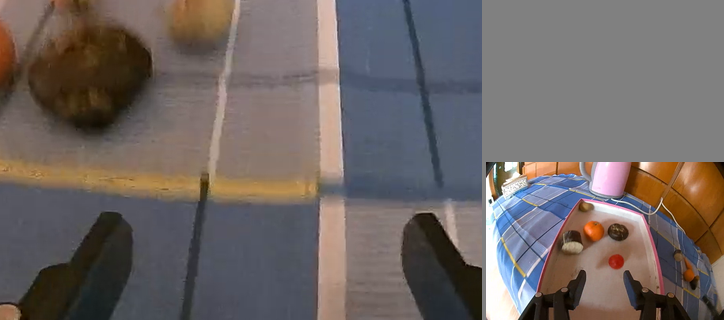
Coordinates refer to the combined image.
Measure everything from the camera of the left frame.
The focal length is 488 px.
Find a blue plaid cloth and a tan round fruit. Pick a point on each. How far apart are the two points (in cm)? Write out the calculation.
Blue plaid cloth: at (434, 27), depth ≈ 19.8 cm
Tan round fruit: at (200, 10), depth ≈ 18.5 cm
Difference across the image ≈ 9.7 cm
Depth difference = 19.8 - 18.5 = 1.3 cm
Straight-line distance = √(difference across the image² + depth difference²) = √(9.7² + 1.3²) = 9.8 cm
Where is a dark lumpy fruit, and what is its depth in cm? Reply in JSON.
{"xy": [90, 76], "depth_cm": 16.2}
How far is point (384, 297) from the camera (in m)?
0.127
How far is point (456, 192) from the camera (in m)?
0.147
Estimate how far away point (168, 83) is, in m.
0.185
